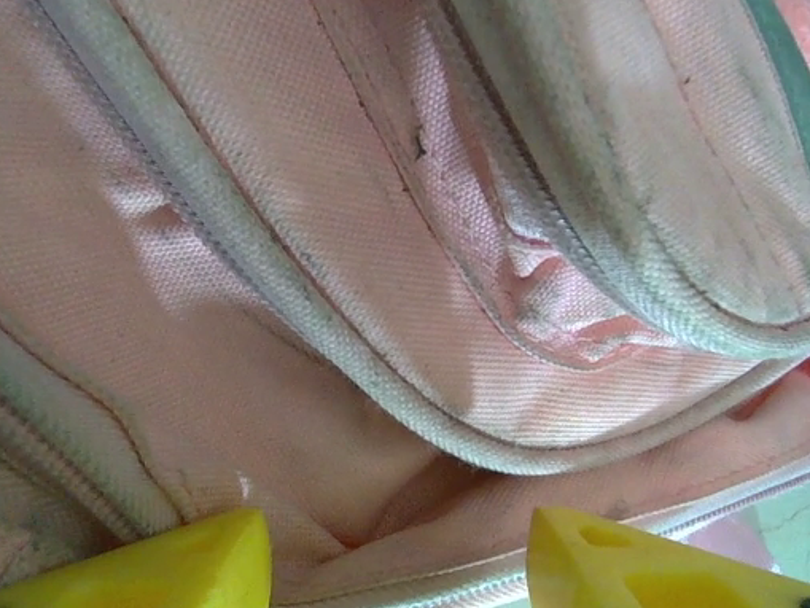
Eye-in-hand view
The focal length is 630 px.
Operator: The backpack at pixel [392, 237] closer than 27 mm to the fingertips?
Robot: No
